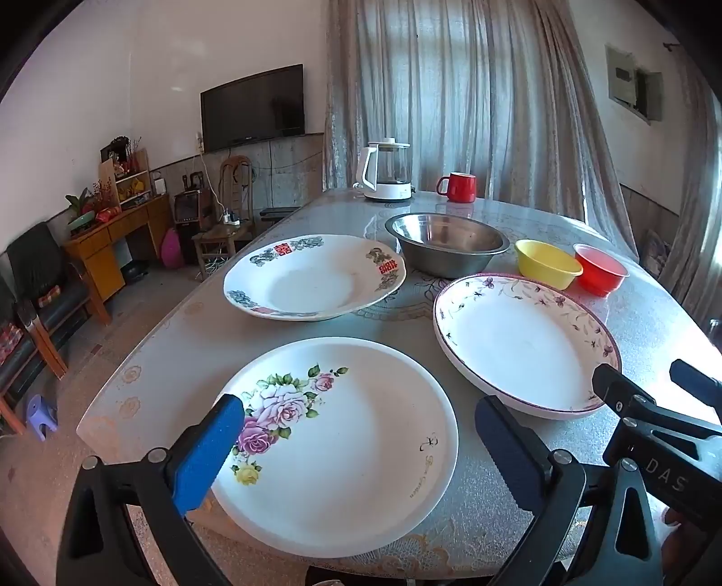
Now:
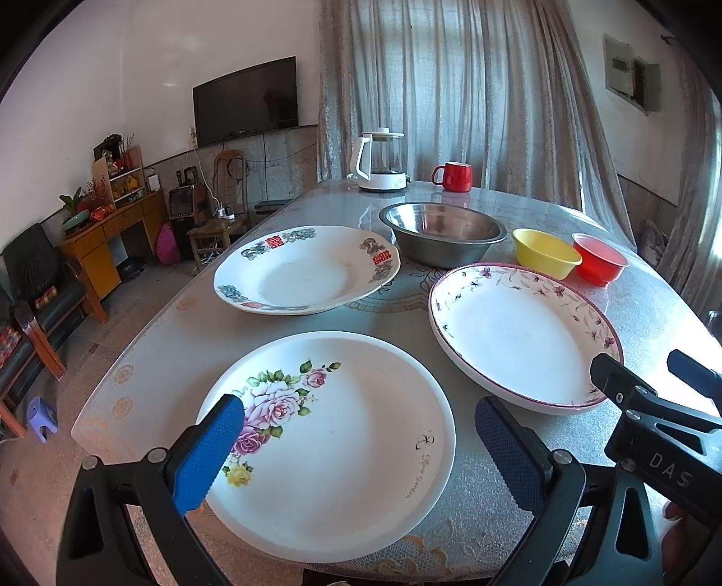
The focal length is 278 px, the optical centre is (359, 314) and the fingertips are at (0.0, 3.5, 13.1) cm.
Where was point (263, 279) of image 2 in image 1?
[271, 286]
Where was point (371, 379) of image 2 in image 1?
[377, 384]
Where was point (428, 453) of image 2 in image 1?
[432, 454]
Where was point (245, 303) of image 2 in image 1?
[255, 308]
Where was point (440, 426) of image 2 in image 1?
[443, 428]
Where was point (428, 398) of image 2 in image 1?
[432, 402]
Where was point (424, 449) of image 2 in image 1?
[428, 450]
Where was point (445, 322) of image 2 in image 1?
[449, 330]
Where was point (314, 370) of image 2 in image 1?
[322, 374]
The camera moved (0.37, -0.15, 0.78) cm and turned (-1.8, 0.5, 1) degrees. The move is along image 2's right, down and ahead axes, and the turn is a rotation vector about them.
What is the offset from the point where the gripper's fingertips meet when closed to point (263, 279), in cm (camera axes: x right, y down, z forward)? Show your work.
Same point in image 1: (271, 286)
Lens distortion: small
With the camera's turn undone = (271, 286) rotated by (1.8, -0.5, -1) degrees = (267, 279)
Shift in x = 267 - 263 = 4 px, too small to triangulate
Depth by eye: about 30.7 cm
Right of the camera: about -11.1 cm
Down from the camera: about -4.1 cm
From the fingertips = (right, down, depth) - fingertips = (-11.1, -4.1, 30.7) - (0.0, 3.5, 13.1) = (-11.1, -7.6, 17.6) cm
Between the fingers? no
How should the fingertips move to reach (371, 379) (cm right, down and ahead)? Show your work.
Same point in image 1: (377, 384)
Lens distortion: small
With the camera's turn undone = (377, 384) rotated by (1.8, -0.5, -1) degrees = (376, 374)
Shift in x = 376 - 371 = 5 px, too small to triangulate
Depth by eye: about 19.1 cm
Right of the camera = (x - centre x) * depth / focal length = (371 - 359) * 19.1 / 278 = 0.8 cm
Down from the camera = (y - centre y) * depth / focal length = (379 - 314) * 19.1 / 278 = 4.5 cm
From the fingertips = (right, down, depth) - fingertips = (0.8, 4.5, 19.1) - (0.0, 3.5, 13.1) = (0.8, 1.0, 6.0) cm
Between the fingers? no
